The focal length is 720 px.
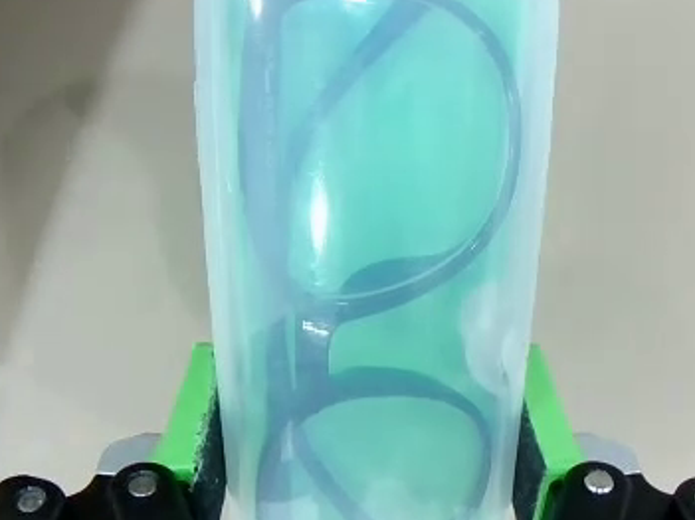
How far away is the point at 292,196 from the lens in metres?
0.113

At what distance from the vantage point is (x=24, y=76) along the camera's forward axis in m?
0.201

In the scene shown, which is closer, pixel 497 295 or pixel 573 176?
pixel 497 295

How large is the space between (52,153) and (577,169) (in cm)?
16.1

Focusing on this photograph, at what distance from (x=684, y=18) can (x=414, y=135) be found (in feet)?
0.440

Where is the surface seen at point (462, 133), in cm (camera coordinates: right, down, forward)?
(1.8, -2.0, 11.0)

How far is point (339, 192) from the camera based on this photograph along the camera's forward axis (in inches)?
4.42

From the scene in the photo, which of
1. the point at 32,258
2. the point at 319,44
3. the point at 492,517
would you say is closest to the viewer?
the point at 319,44

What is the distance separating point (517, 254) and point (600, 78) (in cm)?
10.6

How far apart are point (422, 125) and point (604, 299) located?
13.7cm

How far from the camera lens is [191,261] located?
0.717ft

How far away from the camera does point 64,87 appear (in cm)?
20.2

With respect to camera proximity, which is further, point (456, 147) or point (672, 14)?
point (672, 14)

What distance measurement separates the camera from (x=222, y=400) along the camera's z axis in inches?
5.05

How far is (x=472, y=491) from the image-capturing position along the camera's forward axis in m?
0.128

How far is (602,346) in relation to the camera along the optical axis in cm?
22.7

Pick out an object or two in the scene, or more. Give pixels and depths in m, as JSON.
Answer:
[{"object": "mint green case", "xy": [373, 214], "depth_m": 0.113}]

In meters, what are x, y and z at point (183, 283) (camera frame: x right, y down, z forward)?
(-0.051, 0.008, 0.221)
